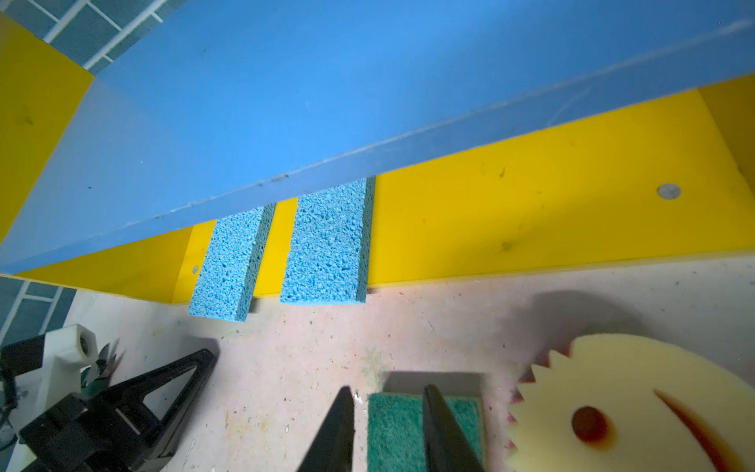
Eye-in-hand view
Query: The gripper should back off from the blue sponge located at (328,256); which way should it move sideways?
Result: right
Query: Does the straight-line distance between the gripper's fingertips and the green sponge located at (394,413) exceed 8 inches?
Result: no
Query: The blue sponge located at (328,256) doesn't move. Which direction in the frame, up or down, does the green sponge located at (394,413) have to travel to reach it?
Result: up
